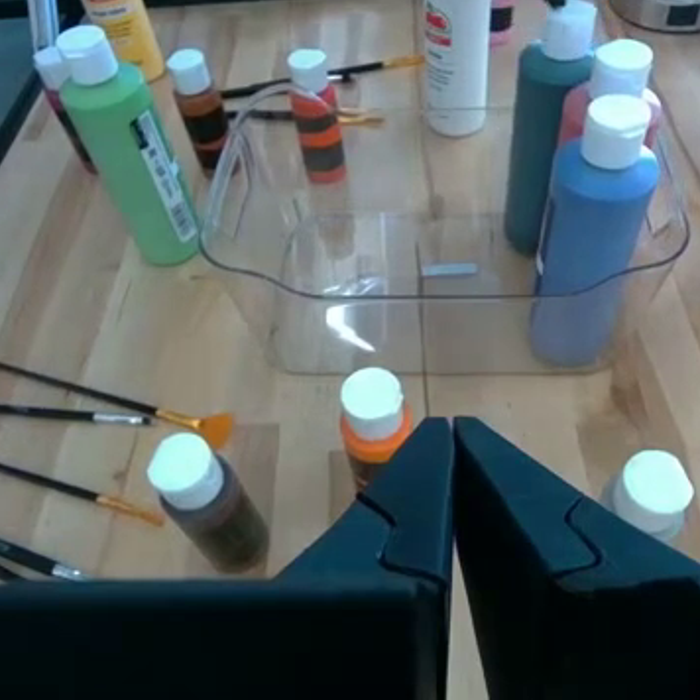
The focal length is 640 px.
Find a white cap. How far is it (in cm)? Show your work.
Location: (183, 470)
Endpoints: (159, 444), (213, 498)
Size in the image = √((213 - 159)² + (498 - 444)²) = 76 px
Actual size ≈ 3.2 cm
Depth = focal length × actual size / size in the image = 640 × 3.2 / 76 = 26.9 cm
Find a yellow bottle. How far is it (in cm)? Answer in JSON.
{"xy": [126, 28], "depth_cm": 58.6}
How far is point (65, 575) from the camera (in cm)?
33.4
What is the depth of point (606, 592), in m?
0.054
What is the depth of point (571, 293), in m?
0.315
